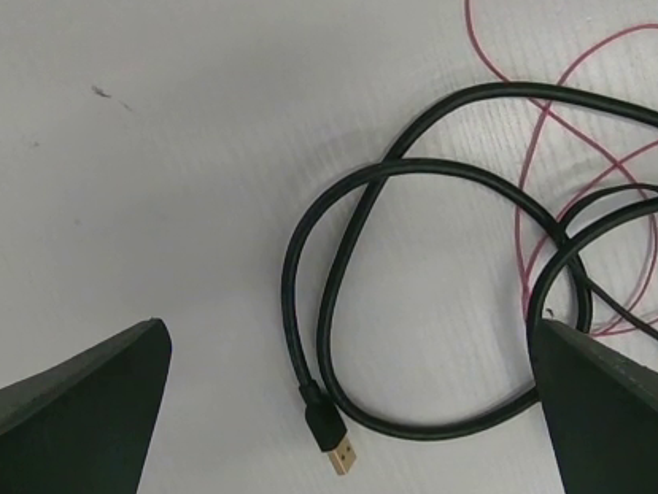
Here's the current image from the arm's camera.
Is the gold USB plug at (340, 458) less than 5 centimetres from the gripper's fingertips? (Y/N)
N.
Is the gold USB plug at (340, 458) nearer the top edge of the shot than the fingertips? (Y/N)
N.
